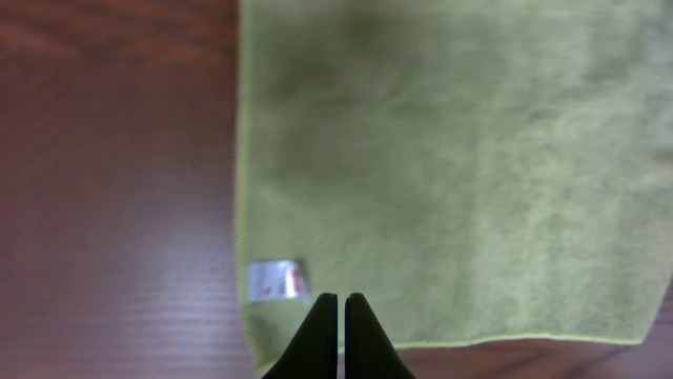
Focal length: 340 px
gripper aperture needed for the small white tag? [m] Number only. -> 0.032
